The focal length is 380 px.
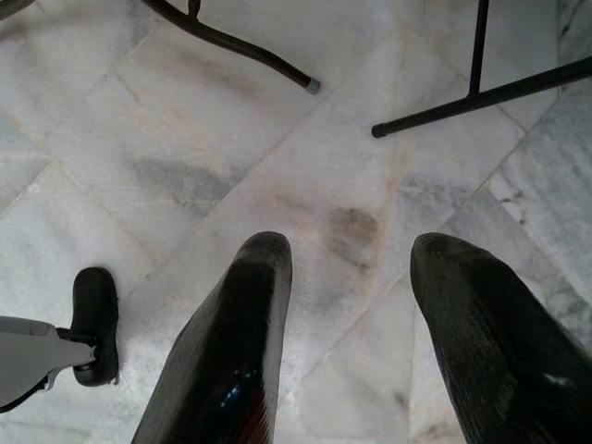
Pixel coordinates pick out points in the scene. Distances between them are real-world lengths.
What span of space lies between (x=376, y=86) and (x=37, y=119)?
626mm

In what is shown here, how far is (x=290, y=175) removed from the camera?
67.5cm

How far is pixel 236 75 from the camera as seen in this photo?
682 mm

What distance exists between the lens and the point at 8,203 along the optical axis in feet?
2.18

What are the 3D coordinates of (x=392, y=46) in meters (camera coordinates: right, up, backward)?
(0.181, 0.317, -0.690)

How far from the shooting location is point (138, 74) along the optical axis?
2.236 feet

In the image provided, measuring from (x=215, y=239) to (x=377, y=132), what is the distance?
34.9 cm

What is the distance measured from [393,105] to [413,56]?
0.10 metres

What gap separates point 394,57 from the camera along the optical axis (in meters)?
0.69

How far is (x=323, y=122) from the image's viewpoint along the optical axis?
2.234ft

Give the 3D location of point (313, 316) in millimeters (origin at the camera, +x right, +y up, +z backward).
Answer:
(31, -177, -656)

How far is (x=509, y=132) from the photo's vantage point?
689mm

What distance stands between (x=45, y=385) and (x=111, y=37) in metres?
0.59

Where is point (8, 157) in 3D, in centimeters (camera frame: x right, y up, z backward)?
(-52.1, 10.7, -67.0)

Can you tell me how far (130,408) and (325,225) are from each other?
0.46m

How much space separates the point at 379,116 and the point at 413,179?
0.434 ft

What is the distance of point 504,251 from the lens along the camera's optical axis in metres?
0.68

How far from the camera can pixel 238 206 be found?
2.194ft
